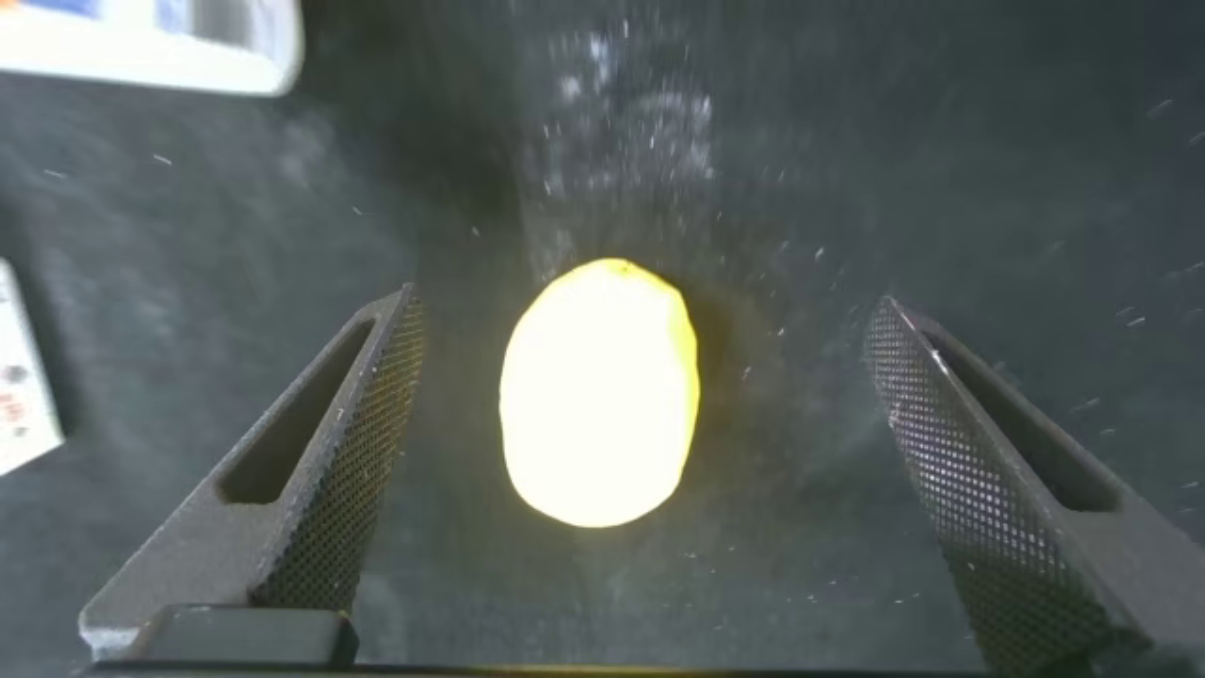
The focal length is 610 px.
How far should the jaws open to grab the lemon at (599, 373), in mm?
About 56 mm.
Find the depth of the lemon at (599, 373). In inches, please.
I'd estimate 6.4 in.
